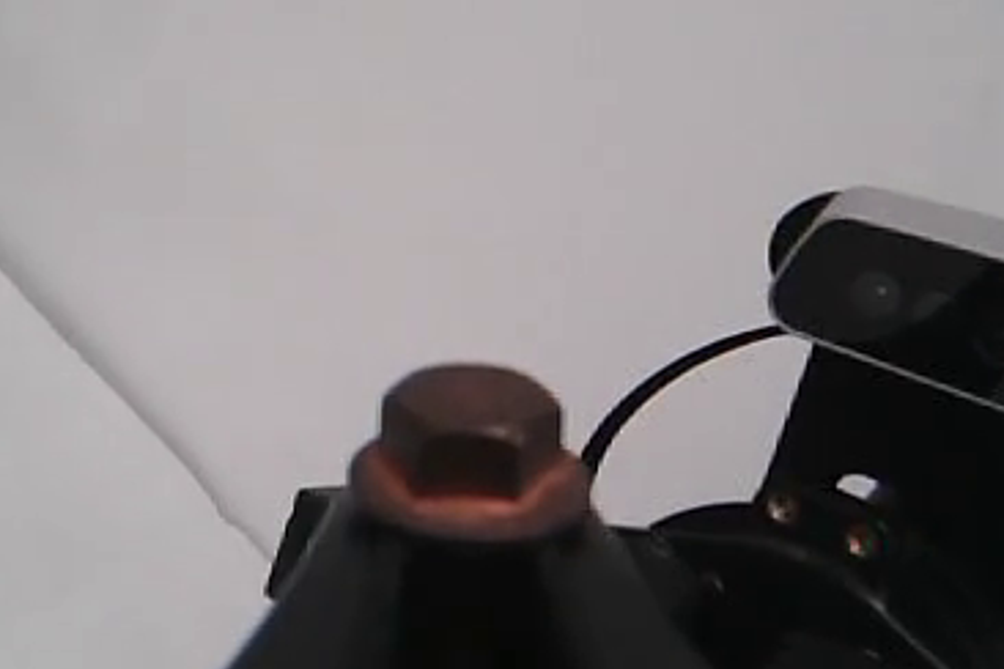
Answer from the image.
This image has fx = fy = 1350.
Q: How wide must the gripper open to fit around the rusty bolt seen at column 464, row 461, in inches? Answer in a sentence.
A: The span of the rusty bolt seen at column 464, row 461 from edge to edge is 0.7in.
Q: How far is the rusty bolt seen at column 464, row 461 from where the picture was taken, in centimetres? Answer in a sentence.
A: The rusty bolt seen at column 464, row 461 has a depth from the camera of 10.8cm.
